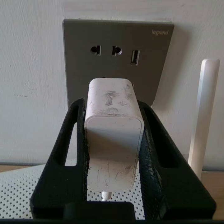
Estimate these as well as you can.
the adapter at pixel (112, 124) to point (173, 18) straight line: 11.9 centimetres
the adapter at pixel (112, 124) depth (from camera): 9.6 centimetres
sensor-to-point (2, 29) distance: 16.5 centimetres
point (169, 75) camera depth: 19.9 centimetres
proximity winner point (127, 155) vs point (173, 18): Point (127, 155)
nearest pick (point (36, 24), point (26, 76)): Point (36, 24)
